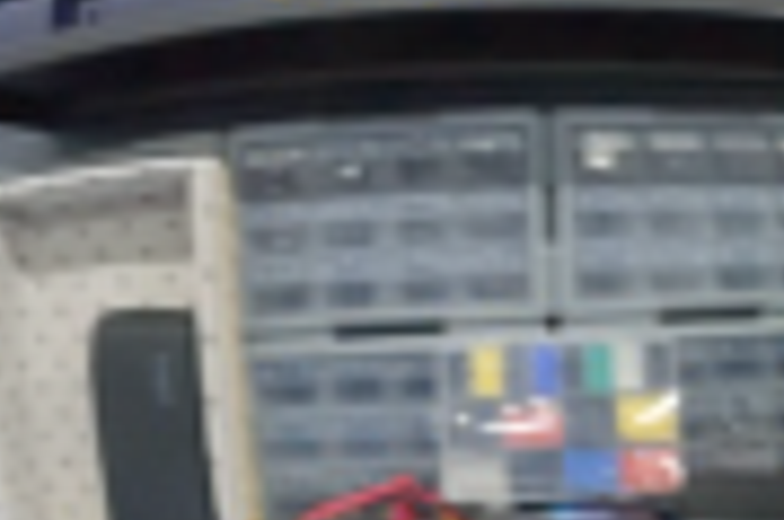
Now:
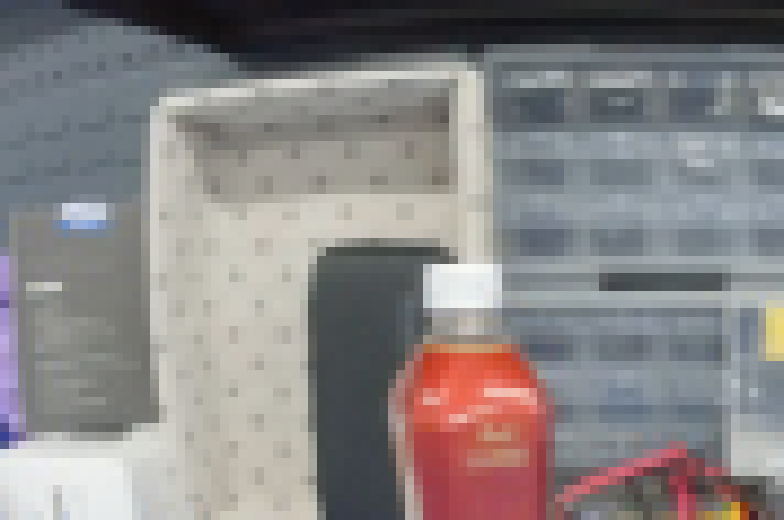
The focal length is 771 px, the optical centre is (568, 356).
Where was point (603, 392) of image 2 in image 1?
[340, 429]
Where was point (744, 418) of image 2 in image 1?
[455, 450]
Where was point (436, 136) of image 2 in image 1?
[184, 215]
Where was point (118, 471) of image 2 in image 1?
out of view
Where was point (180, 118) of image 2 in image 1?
out of view
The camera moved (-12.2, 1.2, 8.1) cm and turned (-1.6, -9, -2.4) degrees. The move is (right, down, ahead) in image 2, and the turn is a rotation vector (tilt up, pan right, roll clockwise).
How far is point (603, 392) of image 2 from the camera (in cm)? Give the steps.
Match in image 1: (340, 429)
Lens distortion: small
Without the rotation = (340, 429) rotated by (1.6, 9, 2.4) degrees = (465, 398)
Disparity in x = 465 − 603 = -138 px
Pixels from centre = 465 − 568 = -103 px
Depth = (focal length × move right − pixels from centre × move ahead) / disparity = (771 × (-12.2) − (-103) × 8.1) / (-138) = (-9406.2 − (-834.3)) / (-138) = -8571.9 / (-138) = 62.1 cm
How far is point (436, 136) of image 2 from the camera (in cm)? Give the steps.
Match in image 1: (184, 215)
Lens distortion: too large to triangulate
Estimated depth ≈ 56.3 cm
